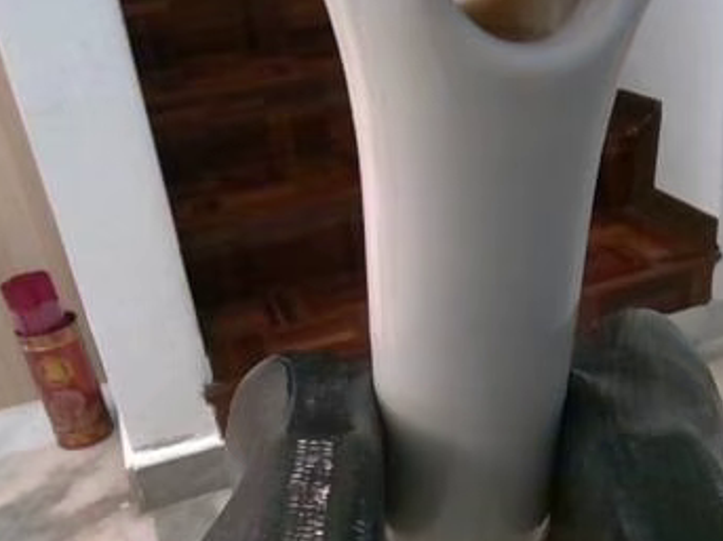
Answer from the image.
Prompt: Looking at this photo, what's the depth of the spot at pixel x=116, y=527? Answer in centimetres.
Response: It's 130 centimetres away.

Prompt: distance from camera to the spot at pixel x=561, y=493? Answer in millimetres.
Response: 87 millimetres or so.

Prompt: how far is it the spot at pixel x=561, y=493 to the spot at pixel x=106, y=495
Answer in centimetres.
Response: I get 141 centimetres.

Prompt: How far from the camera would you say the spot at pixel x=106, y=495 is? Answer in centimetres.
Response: Roughly 138 centimetres from the viewpoint.

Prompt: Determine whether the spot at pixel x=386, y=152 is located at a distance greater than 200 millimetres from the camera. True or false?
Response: false

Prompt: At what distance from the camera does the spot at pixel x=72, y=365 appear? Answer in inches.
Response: Somewhere near 58 inches.

